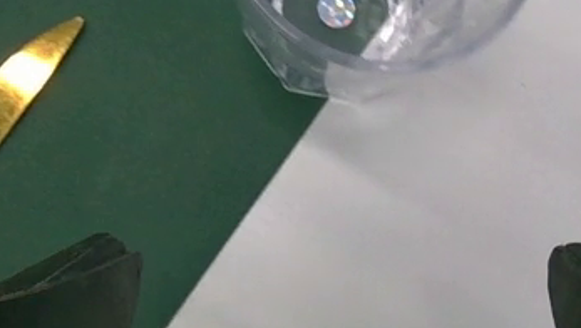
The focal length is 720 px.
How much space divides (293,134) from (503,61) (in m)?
0.09

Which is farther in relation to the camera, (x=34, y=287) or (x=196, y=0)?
(x=196, y=0)

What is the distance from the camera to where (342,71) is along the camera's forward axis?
20.0 centimetres

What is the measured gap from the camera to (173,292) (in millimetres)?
253

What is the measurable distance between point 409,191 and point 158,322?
3.94 inches

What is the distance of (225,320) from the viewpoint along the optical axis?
9.99 inches

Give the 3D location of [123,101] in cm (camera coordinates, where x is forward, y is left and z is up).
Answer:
(25.8, 5.8, 2.2)

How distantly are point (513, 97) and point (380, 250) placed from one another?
78 millimetres

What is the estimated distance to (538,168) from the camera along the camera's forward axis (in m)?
0.27

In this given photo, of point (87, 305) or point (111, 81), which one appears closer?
point (87, 305)

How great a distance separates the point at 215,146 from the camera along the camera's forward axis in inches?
10.22

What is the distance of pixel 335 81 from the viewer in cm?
22.7

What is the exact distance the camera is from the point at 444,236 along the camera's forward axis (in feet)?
0.87

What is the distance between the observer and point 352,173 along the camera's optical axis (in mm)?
263

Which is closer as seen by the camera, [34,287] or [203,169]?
[34,287]

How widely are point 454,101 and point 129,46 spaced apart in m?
0.12

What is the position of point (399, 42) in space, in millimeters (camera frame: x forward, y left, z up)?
(265, -41, 45)

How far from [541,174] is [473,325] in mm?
63

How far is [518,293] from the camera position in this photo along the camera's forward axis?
0.27 meters

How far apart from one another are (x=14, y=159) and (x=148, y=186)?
4.5cm

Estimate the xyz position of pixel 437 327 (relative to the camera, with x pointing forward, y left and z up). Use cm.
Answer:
(26.1, -5.4, -6.0)
